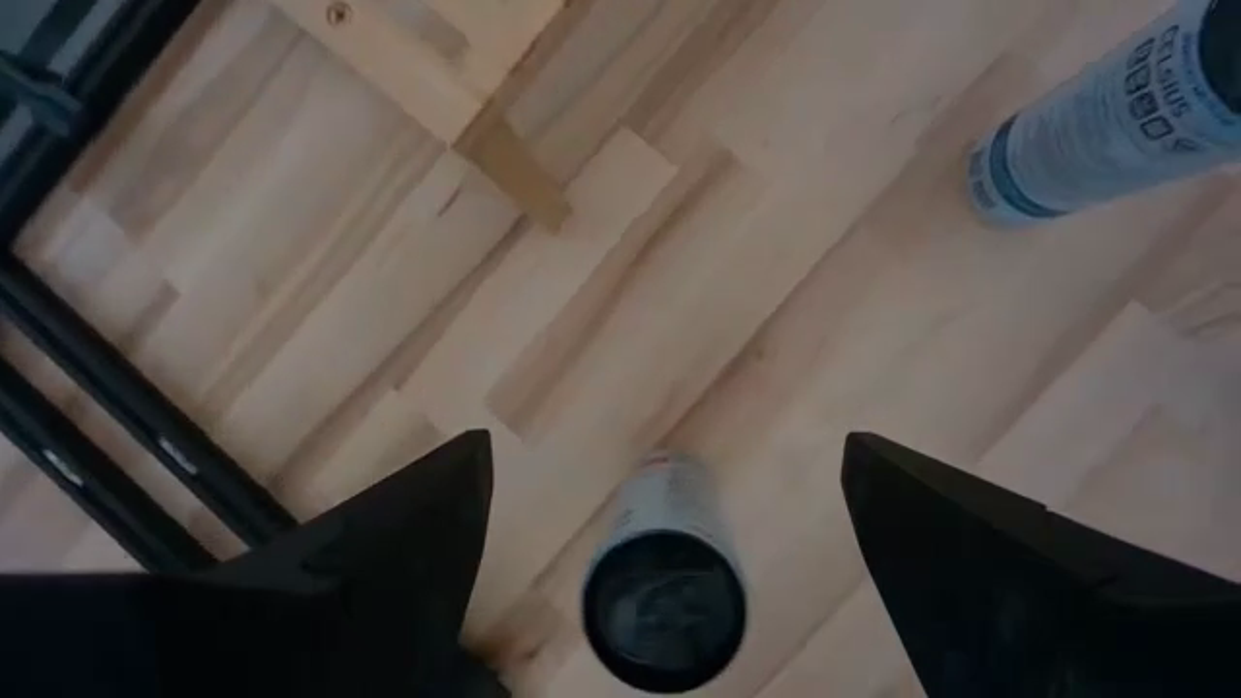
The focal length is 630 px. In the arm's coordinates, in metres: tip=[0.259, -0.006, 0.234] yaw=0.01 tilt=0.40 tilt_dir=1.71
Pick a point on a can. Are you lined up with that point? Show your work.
Can: at (666, 588)
Where the gripper would land: (668, 408)
Offset right in the image ≈ -0.003 m
Offset up in the image ≈ -0.053 m
Image right, in the arm's axes = (cos(yaw), sin(yaw)) = (cos(0.01), sin(0.01)) = (1.000, 0.010)
Image up, in the arm's axes = (-sin(yaw), cos(yaw)) = (-0.010, 1.000)
Move = offset right × image right + offset up × image up = -0.003 × (1.000, 0.010) + (-0.053) × (-0.010, 1.000) = (-0.002, -0.053) m
Goal = tip + move = (0.259, -0.006) + (-0.002, -0.053) = (0.257, -0.059) m
Distance to move = √((-0.002)² + (-0.053)²) = 0.053 m
Lined up (within 0.02 m)? 0.053 ≥ 0.02, so no
